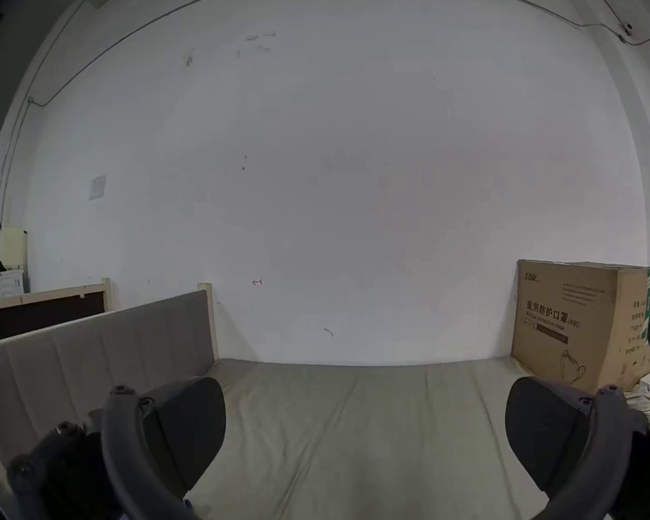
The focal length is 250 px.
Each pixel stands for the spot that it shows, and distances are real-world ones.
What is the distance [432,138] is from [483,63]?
0.643 metres

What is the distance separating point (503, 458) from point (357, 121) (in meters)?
1.373

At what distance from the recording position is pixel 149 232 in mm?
1273

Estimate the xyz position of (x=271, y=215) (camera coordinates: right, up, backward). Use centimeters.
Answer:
(-24.9, 20.3, -114.4)

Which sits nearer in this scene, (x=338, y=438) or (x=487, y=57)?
(x=338, y=438)

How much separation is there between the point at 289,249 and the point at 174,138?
1006 millimetres

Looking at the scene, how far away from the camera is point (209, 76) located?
1185 mm

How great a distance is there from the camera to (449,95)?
97.5 cm

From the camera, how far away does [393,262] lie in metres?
1.063

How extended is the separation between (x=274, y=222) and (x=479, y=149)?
1.035 metres

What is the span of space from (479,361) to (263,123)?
157.9 cm

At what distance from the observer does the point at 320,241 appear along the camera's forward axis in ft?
3.646

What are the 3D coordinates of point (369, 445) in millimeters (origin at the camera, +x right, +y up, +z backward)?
(101, -505, -559)

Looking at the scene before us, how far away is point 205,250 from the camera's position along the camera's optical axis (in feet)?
3.963

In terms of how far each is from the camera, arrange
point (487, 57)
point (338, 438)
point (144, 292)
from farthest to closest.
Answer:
point (144, 292)
point (487, 57)
point (338, 438)

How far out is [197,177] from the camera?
3.956 feet

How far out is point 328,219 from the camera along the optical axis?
110.1 centimetres

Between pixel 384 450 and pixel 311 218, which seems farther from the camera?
pixel 311 218

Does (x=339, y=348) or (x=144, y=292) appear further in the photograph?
(x=144, y=292)

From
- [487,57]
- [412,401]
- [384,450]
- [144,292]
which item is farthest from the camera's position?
[144,292]

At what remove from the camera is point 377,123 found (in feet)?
3.433

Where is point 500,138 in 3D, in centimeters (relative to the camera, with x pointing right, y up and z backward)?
(84.2, 61.7, -94.0)

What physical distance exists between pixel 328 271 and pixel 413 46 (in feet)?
4.236
